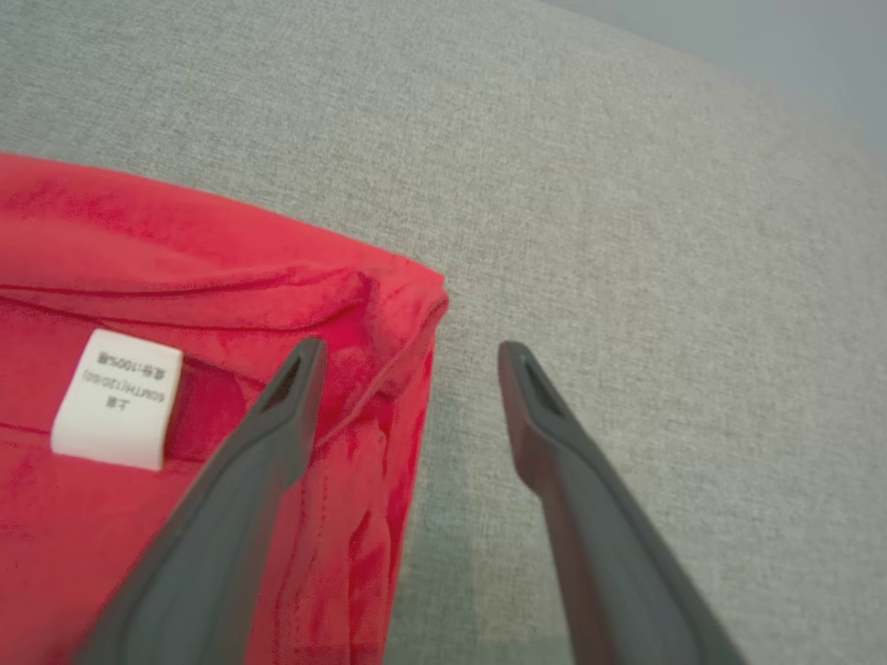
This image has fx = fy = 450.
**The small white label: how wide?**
24 mm

